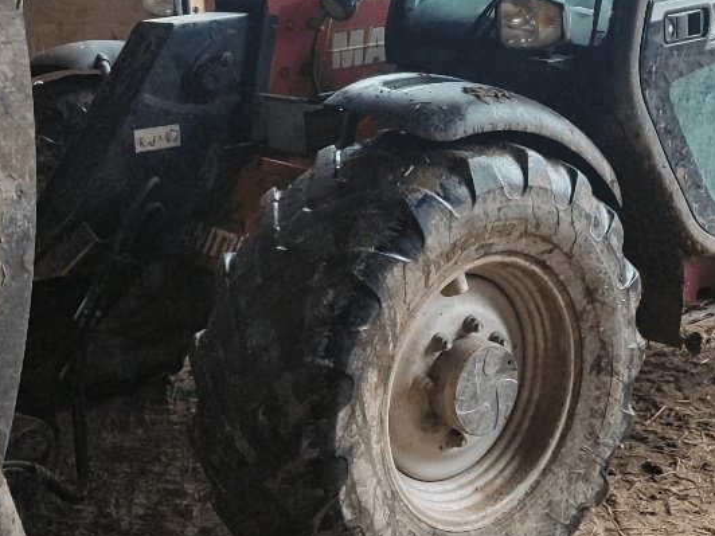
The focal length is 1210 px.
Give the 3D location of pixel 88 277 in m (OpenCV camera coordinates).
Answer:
(-0.73, 0.02, 3.32)

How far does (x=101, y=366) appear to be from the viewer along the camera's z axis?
337 centimetres

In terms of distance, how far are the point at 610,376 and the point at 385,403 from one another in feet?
2.06

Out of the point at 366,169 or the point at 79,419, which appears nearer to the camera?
the point at 366,169

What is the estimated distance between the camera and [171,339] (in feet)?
11.5

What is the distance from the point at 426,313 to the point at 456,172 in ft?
1.10

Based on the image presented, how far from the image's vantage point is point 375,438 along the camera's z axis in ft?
7.99

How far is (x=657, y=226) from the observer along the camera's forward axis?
3.03m

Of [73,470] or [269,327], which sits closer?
[269,327]

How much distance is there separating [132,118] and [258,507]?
4.13 feet

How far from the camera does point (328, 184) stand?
2.50m

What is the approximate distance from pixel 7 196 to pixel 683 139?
1714 millimetres

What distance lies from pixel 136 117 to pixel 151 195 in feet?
0.71

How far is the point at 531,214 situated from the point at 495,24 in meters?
0.71

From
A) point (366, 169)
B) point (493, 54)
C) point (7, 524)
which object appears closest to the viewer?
point (7, 524)

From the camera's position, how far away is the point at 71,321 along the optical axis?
3.24 meters

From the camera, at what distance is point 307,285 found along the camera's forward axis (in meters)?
2.37

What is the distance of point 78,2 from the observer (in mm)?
6490

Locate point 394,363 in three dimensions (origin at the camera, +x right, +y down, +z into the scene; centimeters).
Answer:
(8, 19, 245)

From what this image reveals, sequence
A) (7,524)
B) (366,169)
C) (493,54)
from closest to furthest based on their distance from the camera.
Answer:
(7,524), (366,169), (493,54)

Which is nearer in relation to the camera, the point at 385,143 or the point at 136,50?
the point at 385,143

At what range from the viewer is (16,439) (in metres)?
3.52

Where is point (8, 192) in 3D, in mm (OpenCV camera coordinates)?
(-573, -126, 2001)
